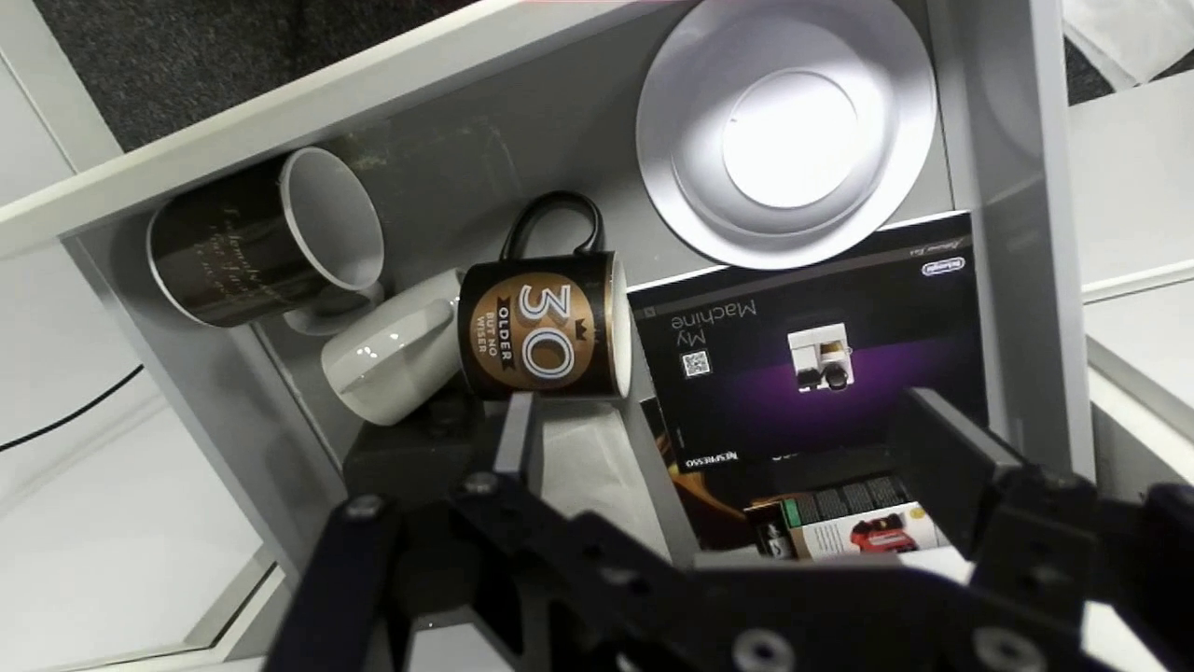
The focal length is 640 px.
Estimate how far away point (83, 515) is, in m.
0.710
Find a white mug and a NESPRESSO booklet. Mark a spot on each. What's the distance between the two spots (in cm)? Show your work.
White mug: pixel (392, 357), depth ≈ 39.1 cm
NESPRESSO booklet: pixel (789, 351), depth ≈ 42.5 cm
Gap in the image plane ≈ 25.4 cm
Depth gap = 42.5 - 39.1 = 3.4 cm
Total distance = √(gap in the image plane² + depth gap²) = √(25.4² + 3.4²) = 25.6 cm
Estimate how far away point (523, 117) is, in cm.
39.0
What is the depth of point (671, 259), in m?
0.414
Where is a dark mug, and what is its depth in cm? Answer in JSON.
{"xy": [545, 306], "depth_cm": 35.3}
